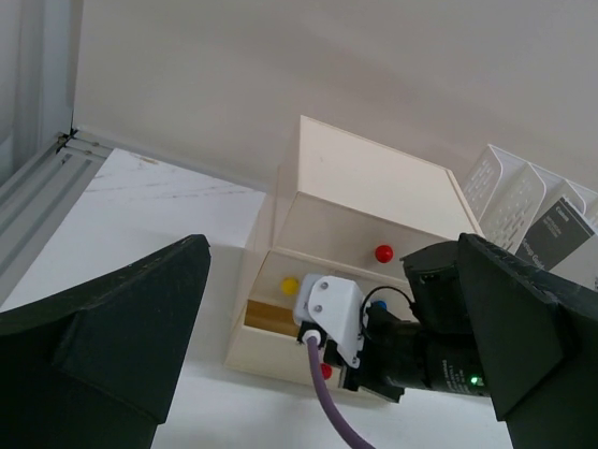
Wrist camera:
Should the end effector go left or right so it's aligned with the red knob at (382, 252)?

Right

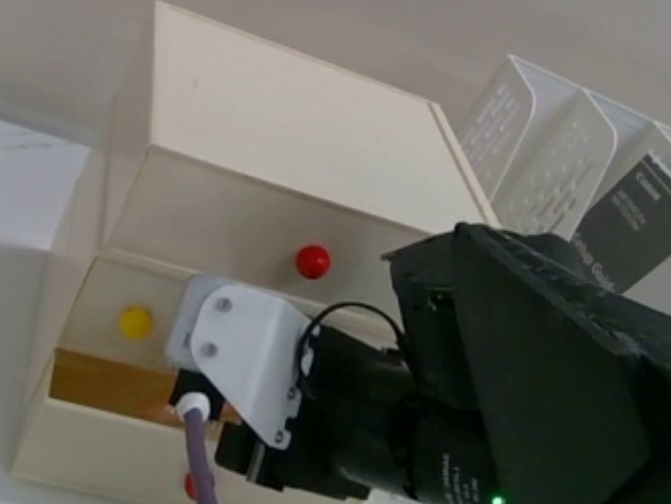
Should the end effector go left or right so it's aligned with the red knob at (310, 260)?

Right

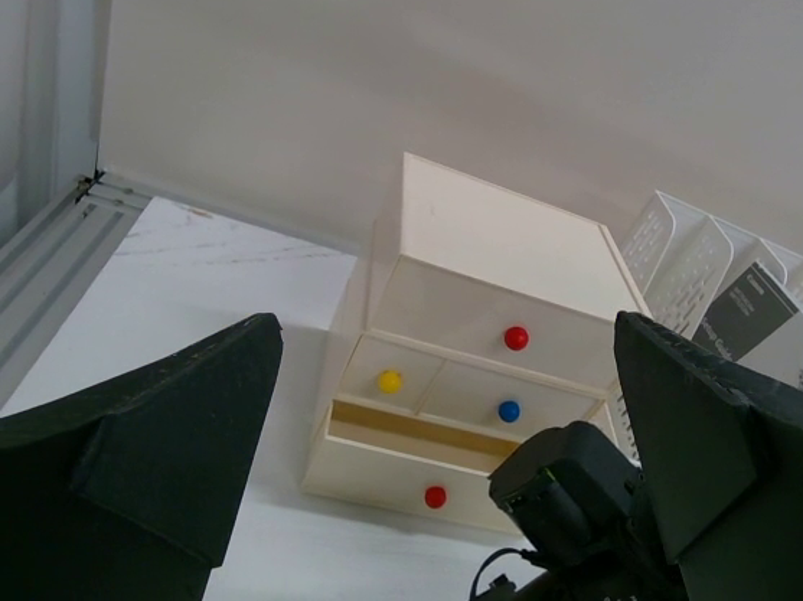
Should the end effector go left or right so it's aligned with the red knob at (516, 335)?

Right

